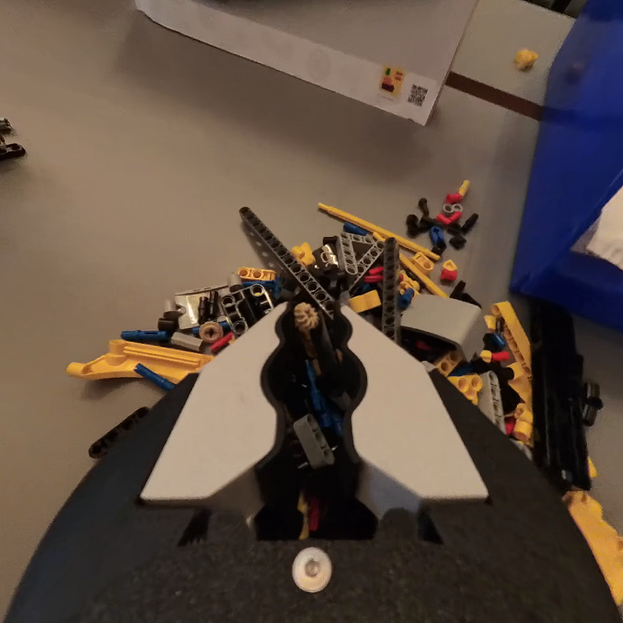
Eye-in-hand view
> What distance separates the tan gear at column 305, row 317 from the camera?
roughly 142 millimetres
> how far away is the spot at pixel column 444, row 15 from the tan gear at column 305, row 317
roughly 229 millimetres
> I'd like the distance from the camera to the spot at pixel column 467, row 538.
roughly 53 millimetres
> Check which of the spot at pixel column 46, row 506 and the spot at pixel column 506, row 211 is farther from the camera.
the spot at pixel column 506, row 211
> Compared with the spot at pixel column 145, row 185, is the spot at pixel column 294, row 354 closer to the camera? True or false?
true
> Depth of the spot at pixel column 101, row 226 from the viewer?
roughly 215 millimetres
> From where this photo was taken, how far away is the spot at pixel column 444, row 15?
roughly 231 millimetres
